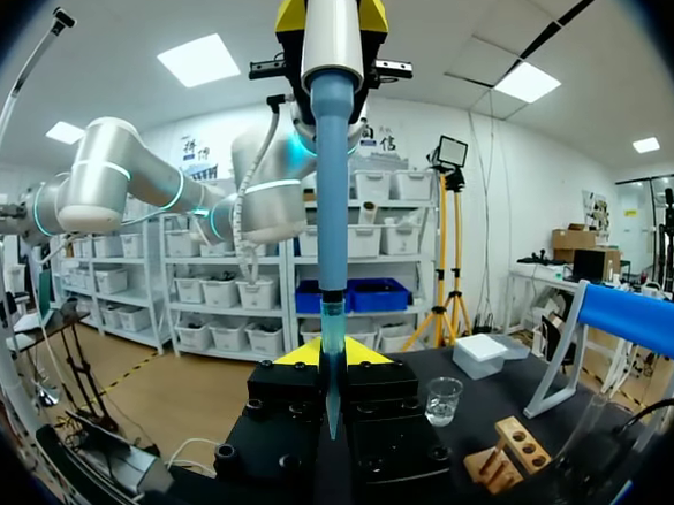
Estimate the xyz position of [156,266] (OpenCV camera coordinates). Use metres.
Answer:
(-2.070, 0.161, 2.225)

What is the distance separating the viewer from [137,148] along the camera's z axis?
28.0 centimetres

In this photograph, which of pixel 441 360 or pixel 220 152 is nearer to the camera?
pixel 441 360

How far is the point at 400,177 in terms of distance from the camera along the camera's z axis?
175.5 cm

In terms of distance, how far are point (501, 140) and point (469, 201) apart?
3.457 feet

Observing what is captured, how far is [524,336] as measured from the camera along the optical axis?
6.476ft

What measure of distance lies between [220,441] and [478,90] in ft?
11.711

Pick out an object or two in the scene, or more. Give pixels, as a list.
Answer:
- test tube (332, 329)

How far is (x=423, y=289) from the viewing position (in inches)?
87.75

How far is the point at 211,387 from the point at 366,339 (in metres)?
1.301

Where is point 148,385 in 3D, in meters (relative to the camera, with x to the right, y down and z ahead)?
(-1.487, 1.060, 1.260)

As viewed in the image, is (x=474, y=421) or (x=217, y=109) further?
(x=217, y=109)

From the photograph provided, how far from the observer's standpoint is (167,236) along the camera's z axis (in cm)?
177.1

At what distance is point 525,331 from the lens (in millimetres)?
2073

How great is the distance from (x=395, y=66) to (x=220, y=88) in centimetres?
255.9

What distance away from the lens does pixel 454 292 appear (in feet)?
6.213

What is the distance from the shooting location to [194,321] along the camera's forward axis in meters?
2.095

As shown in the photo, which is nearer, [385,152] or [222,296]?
[222,296]
